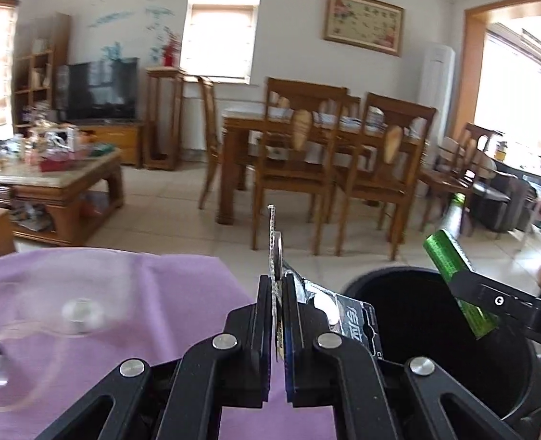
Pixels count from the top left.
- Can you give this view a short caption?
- Gripper over a table in a dining room
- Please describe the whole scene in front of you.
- My black gripper is in the foreground, over a table with a purple cover, with a round black container and a green object to the right. Behind it is a tiled room with a wooden dining table and chairs. A low wooden table with clutter on it and a television stand to the left, and there is a framed picture on the wall.
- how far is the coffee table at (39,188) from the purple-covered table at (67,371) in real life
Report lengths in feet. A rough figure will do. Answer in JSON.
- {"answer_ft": 5}
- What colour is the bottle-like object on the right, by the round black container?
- Green
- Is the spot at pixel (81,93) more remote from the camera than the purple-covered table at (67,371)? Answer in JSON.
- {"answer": true}
